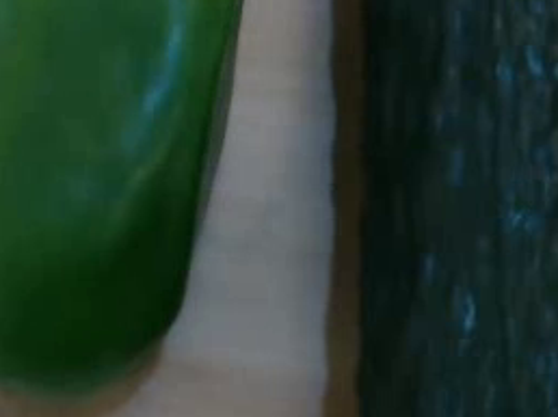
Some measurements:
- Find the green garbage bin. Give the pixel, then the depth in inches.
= Green garbage bin not found.
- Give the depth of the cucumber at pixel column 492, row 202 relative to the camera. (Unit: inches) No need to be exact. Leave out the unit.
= 6
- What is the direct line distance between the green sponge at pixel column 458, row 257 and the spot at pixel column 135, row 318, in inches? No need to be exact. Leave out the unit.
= Green sponge not visible.
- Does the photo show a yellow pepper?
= No.
